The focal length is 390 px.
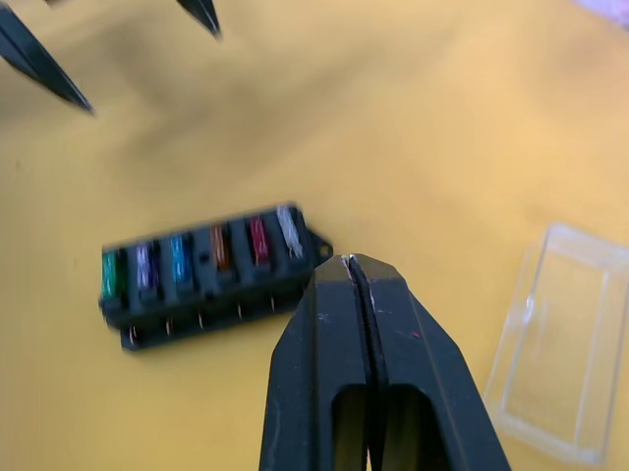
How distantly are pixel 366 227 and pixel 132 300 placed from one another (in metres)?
0.113

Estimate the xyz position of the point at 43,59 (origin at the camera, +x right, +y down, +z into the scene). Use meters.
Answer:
(-0.113, -0.073, 0.158)

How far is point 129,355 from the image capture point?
172 millimetres

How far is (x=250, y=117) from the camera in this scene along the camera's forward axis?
233mm

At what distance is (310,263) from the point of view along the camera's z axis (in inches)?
6.34

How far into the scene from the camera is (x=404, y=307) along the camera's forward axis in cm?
6.9

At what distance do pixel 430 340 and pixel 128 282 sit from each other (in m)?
0.139

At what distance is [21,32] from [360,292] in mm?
174

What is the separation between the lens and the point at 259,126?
23.0 cm

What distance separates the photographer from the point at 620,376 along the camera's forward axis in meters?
0.158

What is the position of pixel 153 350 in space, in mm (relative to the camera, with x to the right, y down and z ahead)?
(-71, 52, 171)

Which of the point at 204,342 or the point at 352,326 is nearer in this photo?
the point at 352,326

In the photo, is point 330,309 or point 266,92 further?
point 266,92

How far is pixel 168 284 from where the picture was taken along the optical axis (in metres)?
0.161

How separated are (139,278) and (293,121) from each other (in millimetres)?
128

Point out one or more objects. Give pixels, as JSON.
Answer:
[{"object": "clear cover", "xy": [552, 340]}]

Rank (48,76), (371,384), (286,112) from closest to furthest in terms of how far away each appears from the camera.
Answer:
(371,384) < (48,76) < (286,112)

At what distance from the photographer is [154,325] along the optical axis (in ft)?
0.532
